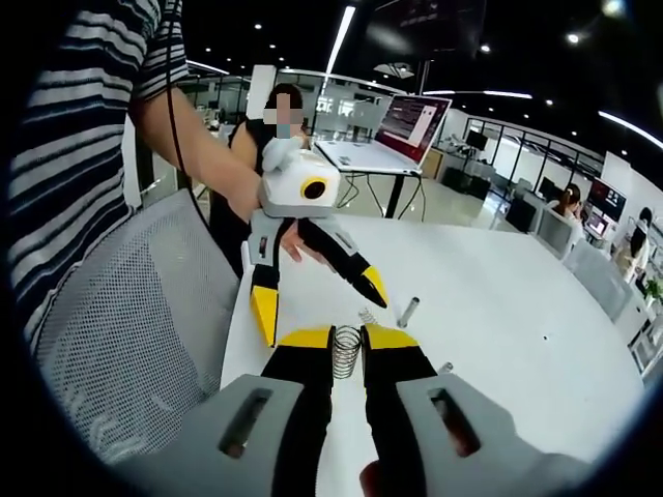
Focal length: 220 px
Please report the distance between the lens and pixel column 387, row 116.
0.784 m.

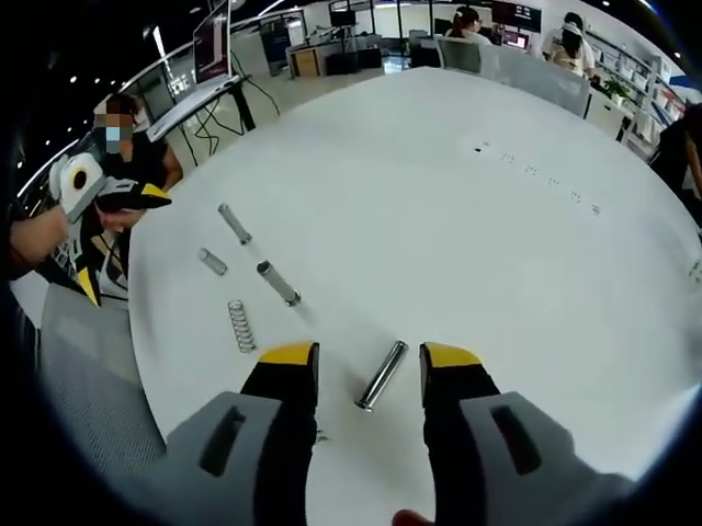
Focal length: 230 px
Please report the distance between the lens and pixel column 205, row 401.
0.146 m.

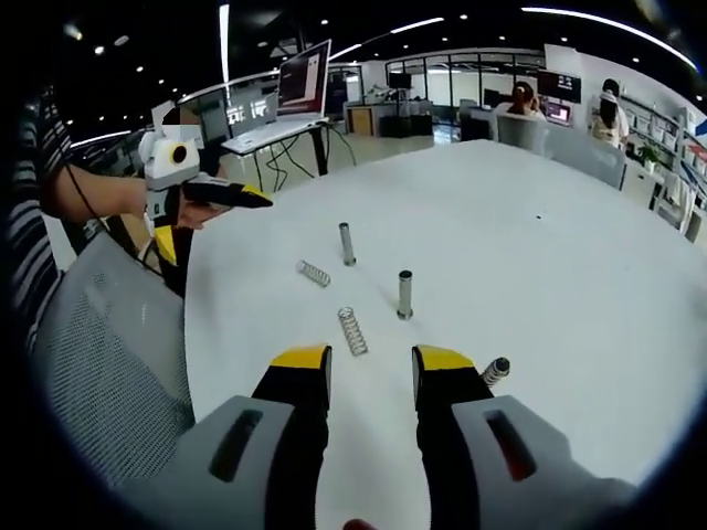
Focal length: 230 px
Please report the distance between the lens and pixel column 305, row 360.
0.093 m.

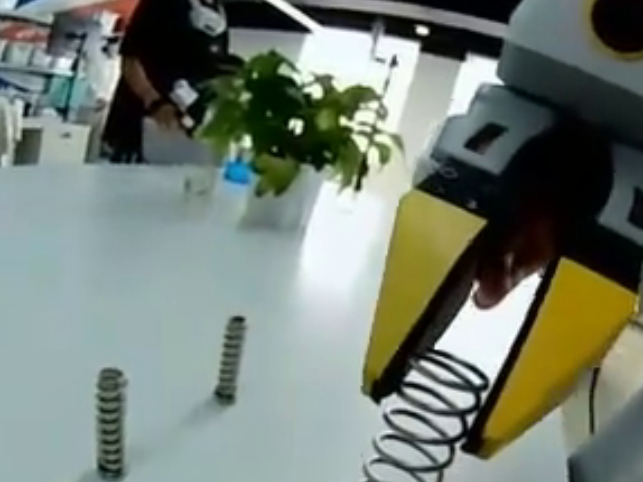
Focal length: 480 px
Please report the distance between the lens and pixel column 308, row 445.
0.274 m.

